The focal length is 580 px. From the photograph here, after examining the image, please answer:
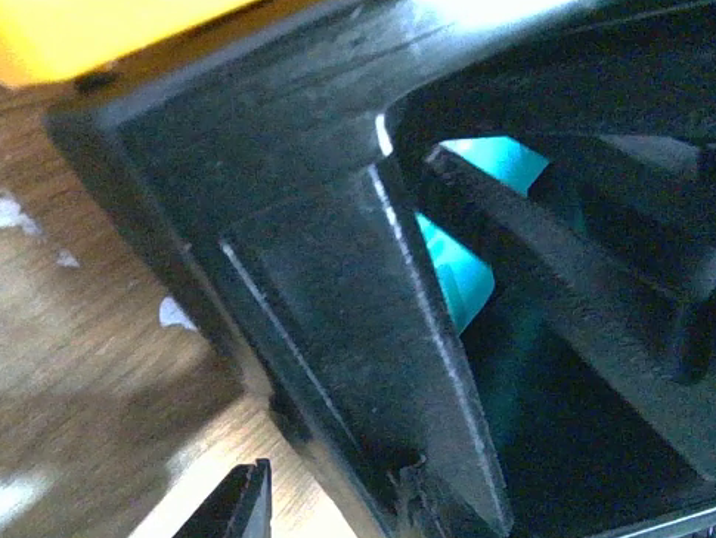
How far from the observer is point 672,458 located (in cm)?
11.9

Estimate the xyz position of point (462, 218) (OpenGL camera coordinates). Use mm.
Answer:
(17, 8, -94)

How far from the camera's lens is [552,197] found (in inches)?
7.27

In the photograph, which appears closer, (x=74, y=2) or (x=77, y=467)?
(x=74, y=2)

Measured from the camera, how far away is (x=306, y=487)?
0.438 ft

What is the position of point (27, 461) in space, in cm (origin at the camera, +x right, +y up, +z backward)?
(-4.6, -2.7, -7.7)

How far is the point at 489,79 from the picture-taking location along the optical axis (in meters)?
0.078

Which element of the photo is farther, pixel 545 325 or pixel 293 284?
pixel 545 325

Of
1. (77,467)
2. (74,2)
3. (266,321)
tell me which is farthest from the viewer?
(77,467)

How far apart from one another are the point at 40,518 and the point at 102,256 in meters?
0.039

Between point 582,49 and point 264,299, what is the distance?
48 mm

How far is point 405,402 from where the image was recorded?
78 millimetres

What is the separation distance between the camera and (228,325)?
0.062 metres

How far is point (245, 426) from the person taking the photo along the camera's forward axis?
0.114 metres

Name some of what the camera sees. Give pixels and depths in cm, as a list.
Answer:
- teal cards (458, 262): 13.9 cm

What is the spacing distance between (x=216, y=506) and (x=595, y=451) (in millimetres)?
86

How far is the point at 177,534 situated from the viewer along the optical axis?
68 millimetres
